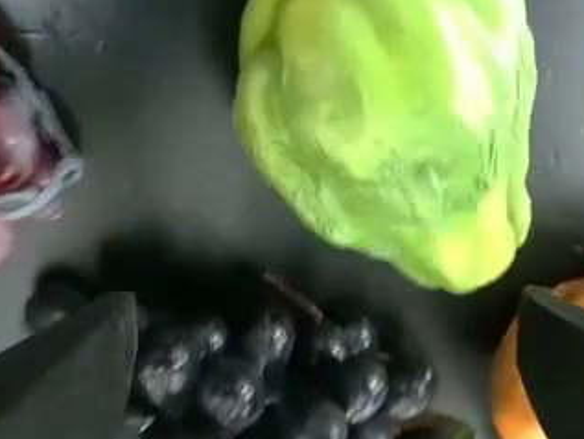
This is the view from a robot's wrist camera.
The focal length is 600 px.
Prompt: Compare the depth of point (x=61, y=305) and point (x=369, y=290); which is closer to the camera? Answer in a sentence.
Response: Comparing how far point (x=61, y=305) and point (x=369, y=290) are from the camera, the nearer is point (x=61, y=305).

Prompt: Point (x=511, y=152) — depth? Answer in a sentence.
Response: Point (x=511, y=152) lies at roughly 13cm from the camera.

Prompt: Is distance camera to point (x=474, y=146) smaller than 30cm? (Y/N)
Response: Y

